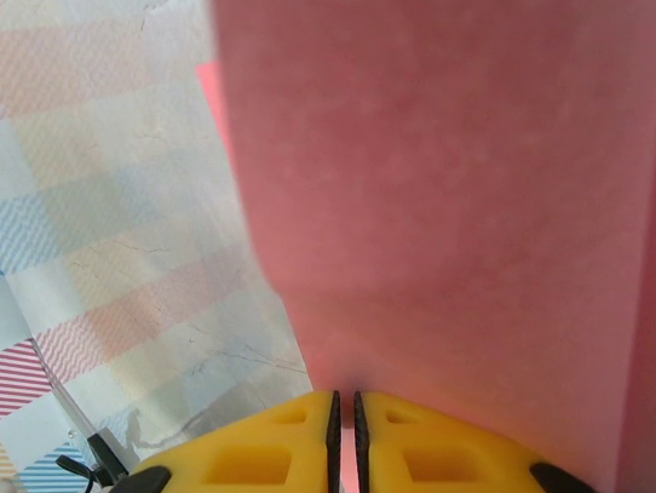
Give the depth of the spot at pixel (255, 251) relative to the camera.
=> 10 centimeters
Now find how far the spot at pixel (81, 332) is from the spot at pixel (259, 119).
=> 28 centimeters
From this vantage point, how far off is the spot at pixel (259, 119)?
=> 8 centimeters
